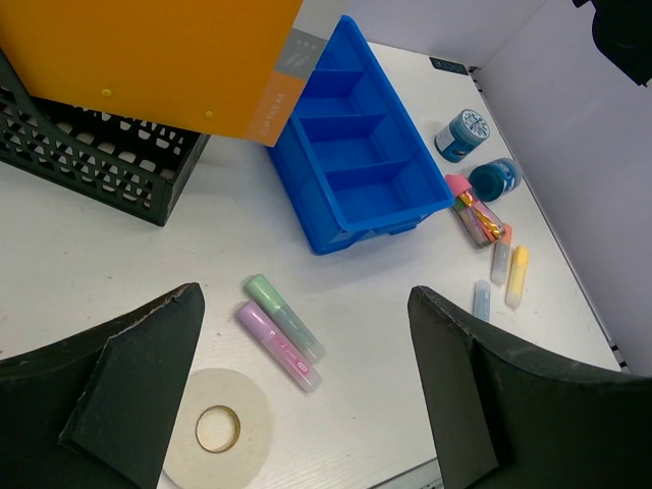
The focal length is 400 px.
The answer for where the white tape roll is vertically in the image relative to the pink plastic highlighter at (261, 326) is down.
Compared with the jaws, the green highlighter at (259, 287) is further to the left in the image.
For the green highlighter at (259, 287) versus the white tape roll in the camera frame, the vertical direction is up.
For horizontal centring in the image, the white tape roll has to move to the right.
